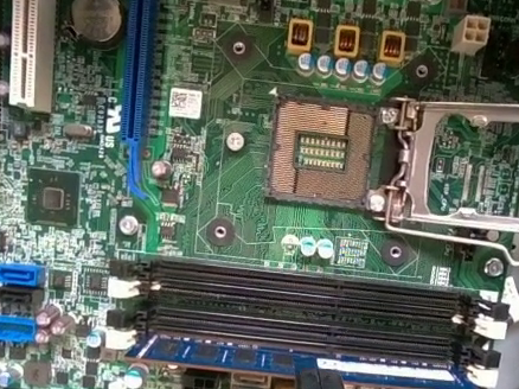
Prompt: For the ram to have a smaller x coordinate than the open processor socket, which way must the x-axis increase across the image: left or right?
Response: Right.

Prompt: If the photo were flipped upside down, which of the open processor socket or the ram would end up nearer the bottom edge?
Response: The open processor socket.

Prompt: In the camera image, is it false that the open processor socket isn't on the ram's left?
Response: No.

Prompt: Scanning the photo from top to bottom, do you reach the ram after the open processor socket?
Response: Yes.

